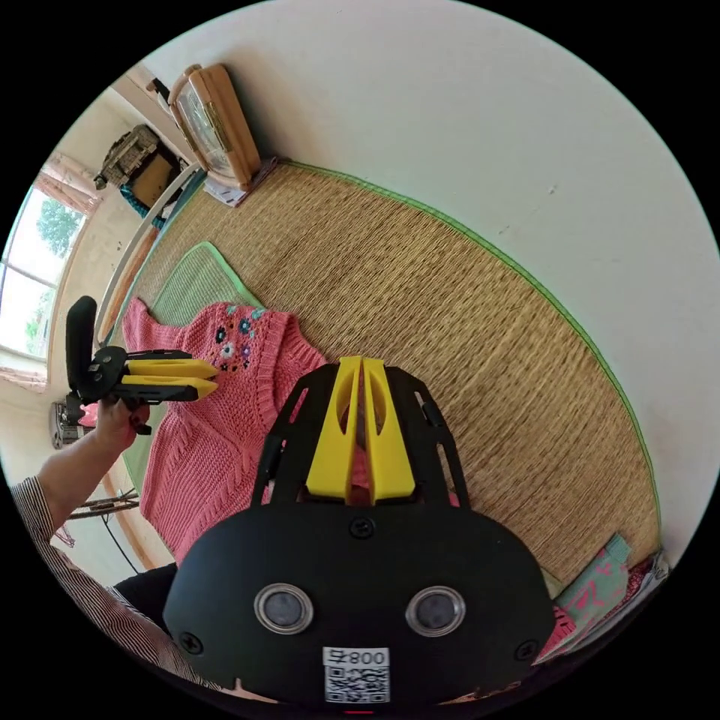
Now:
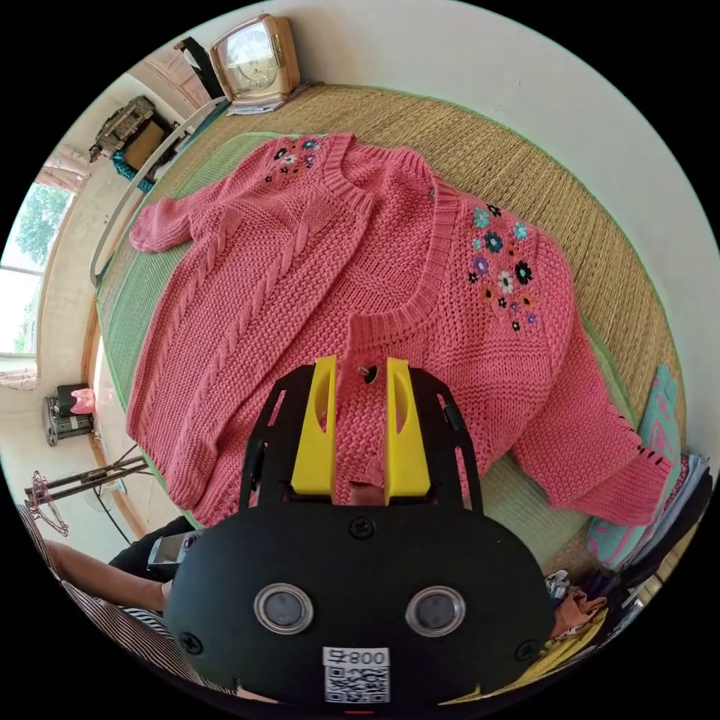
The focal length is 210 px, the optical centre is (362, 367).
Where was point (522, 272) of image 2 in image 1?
hidden
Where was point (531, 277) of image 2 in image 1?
hidden
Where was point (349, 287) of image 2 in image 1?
hidden
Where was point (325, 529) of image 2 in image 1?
on the gripper
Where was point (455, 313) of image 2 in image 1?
hidden
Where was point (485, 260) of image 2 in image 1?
hidden
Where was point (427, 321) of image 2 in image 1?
hidden
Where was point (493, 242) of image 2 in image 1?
hidden
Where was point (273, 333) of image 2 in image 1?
hidden
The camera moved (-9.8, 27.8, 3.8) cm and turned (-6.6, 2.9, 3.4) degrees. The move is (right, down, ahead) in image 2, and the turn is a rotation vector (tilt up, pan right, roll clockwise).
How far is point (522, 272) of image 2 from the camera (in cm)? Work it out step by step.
Same point in image 1: hidden, so can't triangulate
Depth by eye ≈ 18.3 cm
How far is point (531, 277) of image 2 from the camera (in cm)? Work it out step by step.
Same point in image 1: hidden, so can't triangulate
Depth by eye ≈ 17.9 cm
